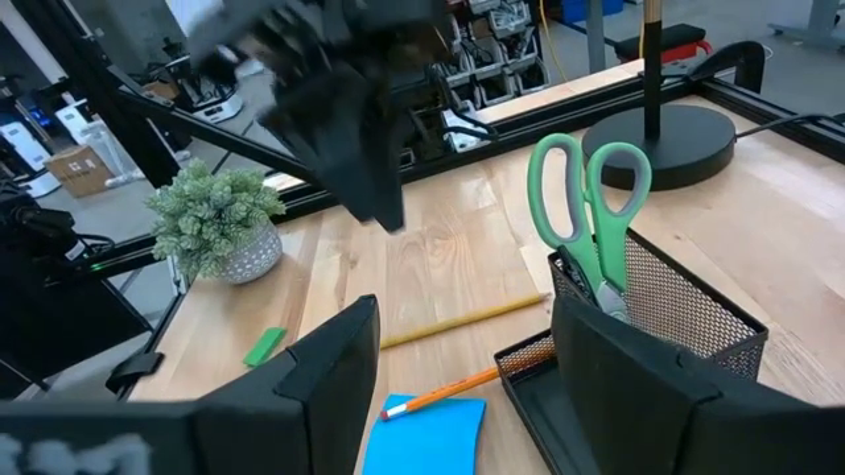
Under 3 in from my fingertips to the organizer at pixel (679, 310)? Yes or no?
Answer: No.
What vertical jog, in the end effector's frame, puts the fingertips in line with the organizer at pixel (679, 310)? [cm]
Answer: down 6.3
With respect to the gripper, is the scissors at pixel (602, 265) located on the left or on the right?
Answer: right
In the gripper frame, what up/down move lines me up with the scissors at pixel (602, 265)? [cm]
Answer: down 4.8
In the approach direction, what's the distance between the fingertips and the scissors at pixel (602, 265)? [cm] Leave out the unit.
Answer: 13.7
